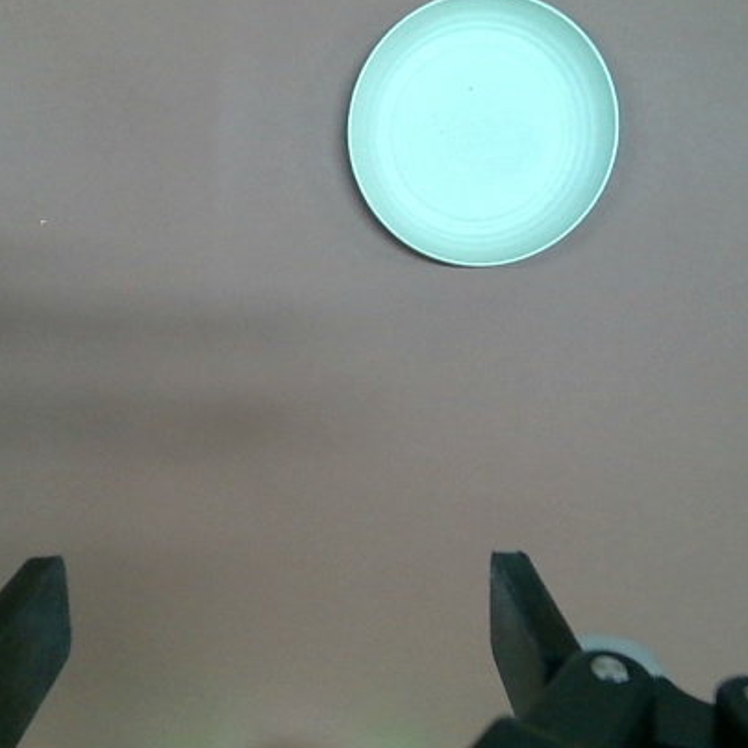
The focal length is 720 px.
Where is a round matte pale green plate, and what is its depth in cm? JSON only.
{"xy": [484, 104], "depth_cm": 60.4}
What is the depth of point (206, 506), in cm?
66.0
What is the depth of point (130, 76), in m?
0.614
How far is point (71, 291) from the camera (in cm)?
63.9
